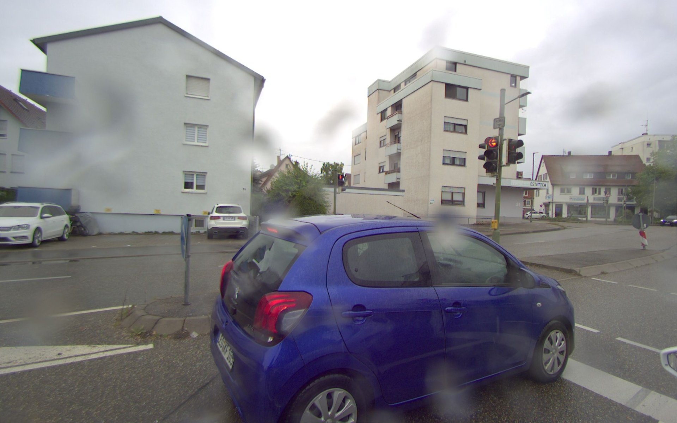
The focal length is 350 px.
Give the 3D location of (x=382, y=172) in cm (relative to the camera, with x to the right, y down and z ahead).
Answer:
(442, -433, 3751)

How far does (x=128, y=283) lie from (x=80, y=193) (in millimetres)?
5127

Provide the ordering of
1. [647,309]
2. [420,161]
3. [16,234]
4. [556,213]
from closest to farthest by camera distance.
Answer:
[16,234]
[647,309]
[420,161]
[556,213]

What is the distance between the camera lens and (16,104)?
32.1 meters

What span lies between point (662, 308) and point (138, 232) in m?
23.4

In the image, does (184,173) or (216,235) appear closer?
(216,235)

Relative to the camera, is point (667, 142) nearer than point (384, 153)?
No

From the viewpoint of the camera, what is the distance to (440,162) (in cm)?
2976

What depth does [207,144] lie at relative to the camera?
790 inches

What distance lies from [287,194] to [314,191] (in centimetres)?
160

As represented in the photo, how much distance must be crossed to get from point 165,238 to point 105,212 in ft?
10.6

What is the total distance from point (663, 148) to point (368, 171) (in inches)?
2535

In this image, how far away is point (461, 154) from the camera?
30.5 meters

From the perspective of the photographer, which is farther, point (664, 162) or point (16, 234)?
point (664, 162)

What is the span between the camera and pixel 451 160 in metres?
30.3

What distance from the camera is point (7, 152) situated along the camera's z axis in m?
29.6

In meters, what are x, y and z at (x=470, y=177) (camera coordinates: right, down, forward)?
(11.49, -3.13, 30.82)

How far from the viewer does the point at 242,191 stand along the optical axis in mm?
20744

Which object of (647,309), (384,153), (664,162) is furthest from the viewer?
(664,162)

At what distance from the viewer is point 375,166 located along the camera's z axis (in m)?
39.1

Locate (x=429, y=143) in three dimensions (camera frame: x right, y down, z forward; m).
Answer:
(7.50, -5.76, 29.40)

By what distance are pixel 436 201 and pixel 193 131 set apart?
1968 centimetres

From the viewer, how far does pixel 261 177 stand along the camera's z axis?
70.5m
